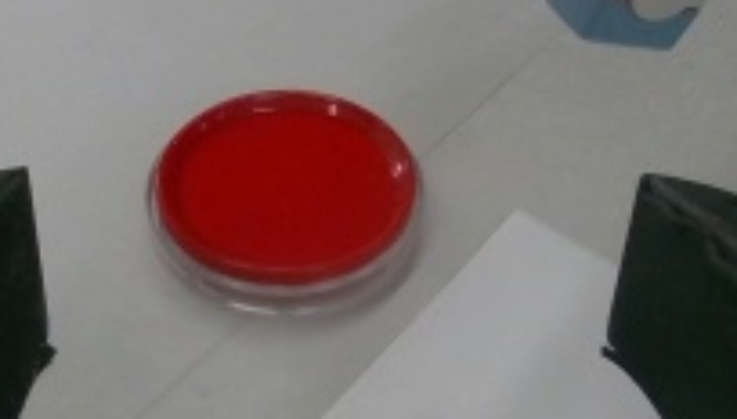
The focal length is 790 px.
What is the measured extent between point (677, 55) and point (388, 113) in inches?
4.43

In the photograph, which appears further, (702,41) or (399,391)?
(702,41)

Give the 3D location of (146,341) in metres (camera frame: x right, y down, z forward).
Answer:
(-0.060, 0.035, 0.204)

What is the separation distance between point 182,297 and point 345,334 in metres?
0.047

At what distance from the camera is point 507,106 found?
0.283m

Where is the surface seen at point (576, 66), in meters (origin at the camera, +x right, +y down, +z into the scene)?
(0.074, -0.050, 0.300)

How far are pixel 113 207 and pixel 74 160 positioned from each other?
26 millimetres

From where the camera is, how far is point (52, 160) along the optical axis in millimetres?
249

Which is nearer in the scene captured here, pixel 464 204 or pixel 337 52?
pixel 464 204

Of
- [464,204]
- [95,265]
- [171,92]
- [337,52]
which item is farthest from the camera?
[337,52]

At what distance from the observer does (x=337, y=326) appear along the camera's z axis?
212mm

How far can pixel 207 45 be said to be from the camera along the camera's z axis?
0.297 metres

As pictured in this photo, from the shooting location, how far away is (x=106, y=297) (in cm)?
21.3

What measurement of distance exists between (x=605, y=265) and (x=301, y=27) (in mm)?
147

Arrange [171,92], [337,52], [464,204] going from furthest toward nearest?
1. [337,52]
2. [171,92]
3. [464,204]

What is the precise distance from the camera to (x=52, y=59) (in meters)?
0.286

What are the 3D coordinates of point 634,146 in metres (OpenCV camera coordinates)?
(0.086, -0.020, 0.272)

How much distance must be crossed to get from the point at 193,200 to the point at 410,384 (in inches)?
3.20

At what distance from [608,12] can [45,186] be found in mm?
174

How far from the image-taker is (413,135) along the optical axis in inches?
10.59

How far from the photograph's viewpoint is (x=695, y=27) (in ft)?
1.055

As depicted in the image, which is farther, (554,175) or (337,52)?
(337,52)

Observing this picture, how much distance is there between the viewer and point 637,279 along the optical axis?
0.087 meters
